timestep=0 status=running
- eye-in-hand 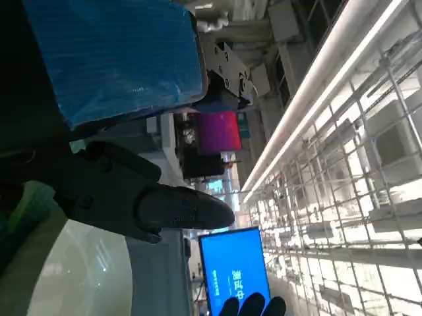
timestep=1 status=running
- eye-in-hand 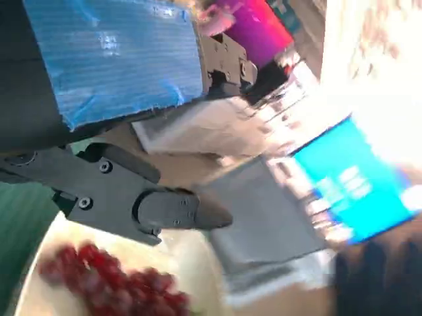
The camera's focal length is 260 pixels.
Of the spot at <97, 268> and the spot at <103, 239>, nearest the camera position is the spot at <97, 268>.
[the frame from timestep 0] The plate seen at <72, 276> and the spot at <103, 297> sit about 3.0 inches from each other.
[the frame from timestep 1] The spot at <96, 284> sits 9.1 inches from the camera.
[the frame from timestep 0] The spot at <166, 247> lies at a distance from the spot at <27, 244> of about 36.2 inches.
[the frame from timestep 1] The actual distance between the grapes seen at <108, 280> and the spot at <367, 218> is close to 48.1 inches.
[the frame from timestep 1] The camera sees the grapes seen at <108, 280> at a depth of 9.4 inches.
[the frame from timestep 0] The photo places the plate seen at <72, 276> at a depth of 13.4 inches.
